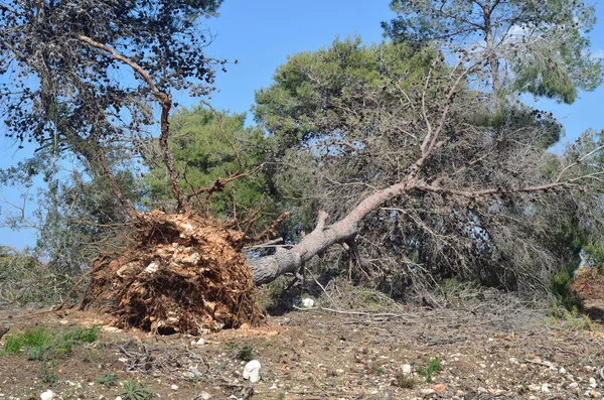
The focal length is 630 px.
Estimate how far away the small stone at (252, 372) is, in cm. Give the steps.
Endpoints: (253, 359), (253, 382)
Real size ≈ 17.9 cm
Apparent size = 382 - 359 = 23 px
Depth = focal length × real size / apparent size = 630 × 17.9 / 23 = 490.3 cm
